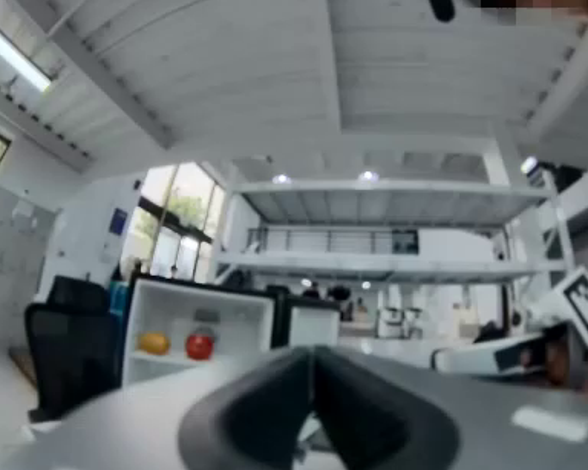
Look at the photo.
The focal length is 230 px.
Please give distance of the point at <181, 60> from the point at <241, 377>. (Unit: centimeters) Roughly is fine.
222 cm

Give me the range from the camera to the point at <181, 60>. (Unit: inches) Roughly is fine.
59 in

